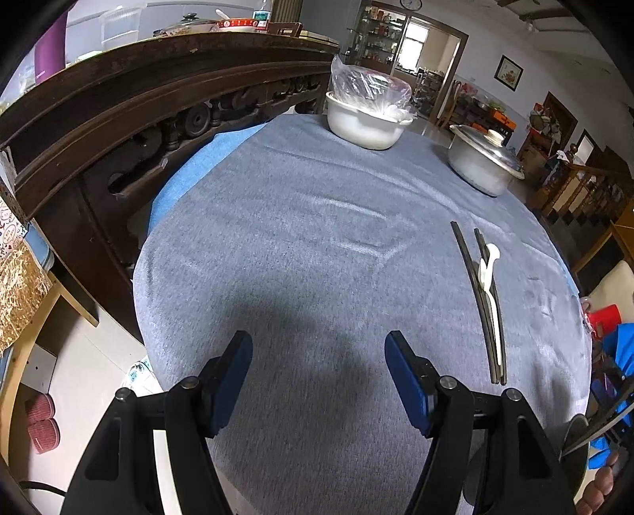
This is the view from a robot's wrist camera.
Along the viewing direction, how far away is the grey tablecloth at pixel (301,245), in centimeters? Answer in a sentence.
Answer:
The camera is 24.5cm from the grey tablecloth at pixel (301,245).
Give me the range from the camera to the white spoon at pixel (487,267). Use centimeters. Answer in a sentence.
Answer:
Its depth is about 27.4cm.
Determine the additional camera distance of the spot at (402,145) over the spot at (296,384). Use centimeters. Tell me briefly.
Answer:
Just about 32.7cm.
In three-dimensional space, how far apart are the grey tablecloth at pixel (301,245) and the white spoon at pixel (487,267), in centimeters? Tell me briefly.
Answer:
About 25.3cm, straight-line.
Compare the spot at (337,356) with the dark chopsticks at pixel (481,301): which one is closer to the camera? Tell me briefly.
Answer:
The spot at (337,356).
